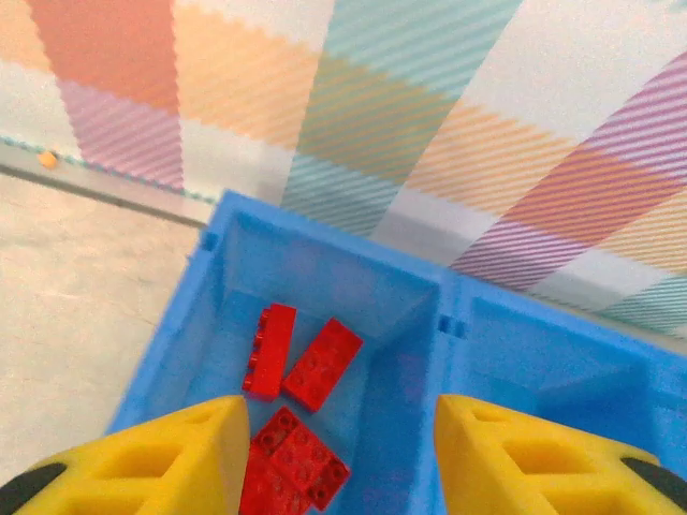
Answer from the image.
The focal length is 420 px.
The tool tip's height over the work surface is 23.0 cm.
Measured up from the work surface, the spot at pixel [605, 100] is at 20.2 cm.
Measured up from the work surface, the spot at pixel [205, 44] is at 14.5 cm.
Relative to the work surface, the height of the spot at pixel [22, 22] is 11.4 cm.
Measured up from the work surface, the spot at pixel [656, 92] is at 21.7 cm.
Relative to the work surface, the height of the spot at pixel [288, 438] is 2.8 cm.
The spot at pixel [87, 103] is 6.1 cm above the work surface.
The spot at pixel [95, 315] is 0.0 cm above the work surface.
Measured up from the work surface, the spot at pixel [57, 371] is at 0.0 cm.
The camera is 32.5 cm above the work surface.
